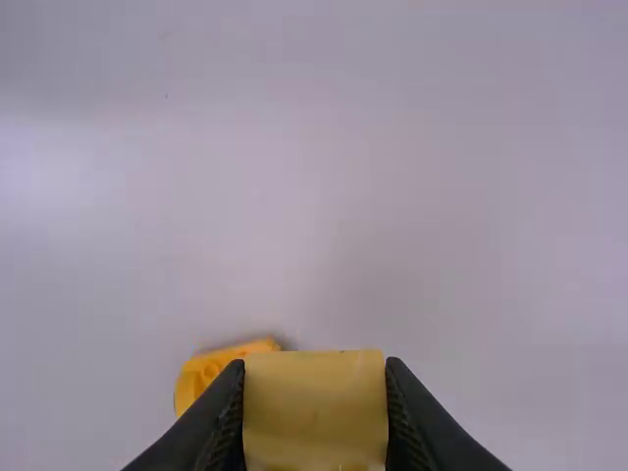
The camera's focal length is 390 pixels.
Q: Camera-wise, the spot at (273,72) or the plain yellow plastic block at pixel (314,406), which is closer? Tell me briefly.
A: The plain yellow plastic block at pixel (314,406), I think.
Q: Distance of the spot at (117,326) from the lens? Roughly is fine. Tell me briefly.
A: The depth is 9 inches.
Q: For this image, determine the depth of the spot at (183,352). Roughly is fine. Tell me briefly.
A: 9 inches, roughly.
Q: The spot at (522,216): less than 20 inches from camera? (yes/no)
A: yes
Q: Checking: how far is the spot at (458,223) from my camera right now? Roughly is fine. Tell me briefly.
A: The camera is 8 inches from the spot at (458,223).
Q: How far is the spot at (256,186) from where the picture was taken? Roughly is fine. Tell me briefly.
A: The depth is 9 inches.
